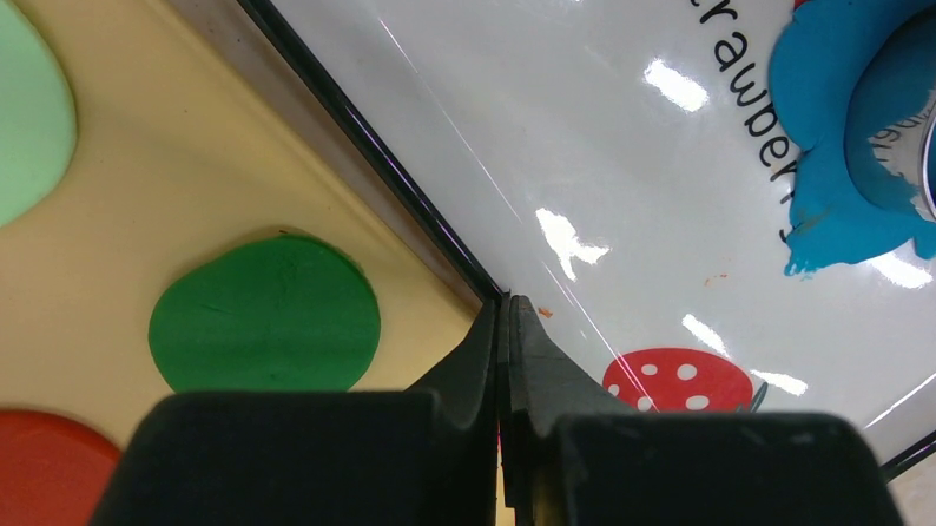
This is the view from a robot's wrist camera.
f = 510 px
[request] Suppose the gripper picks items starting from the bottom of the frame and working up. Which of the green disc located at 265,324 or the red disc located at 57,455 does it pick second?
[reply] the green disc
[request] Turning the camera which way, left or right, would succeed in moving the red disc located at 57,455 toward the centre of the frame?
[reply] left
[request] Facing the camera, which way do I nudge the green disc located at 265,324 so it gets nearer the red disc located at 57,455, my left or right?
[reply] right
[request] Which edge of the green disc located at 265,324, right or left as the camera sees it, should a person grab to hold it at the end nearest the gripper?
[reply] right
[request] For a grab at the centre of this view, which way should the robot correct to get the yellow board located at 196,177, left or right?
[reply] left
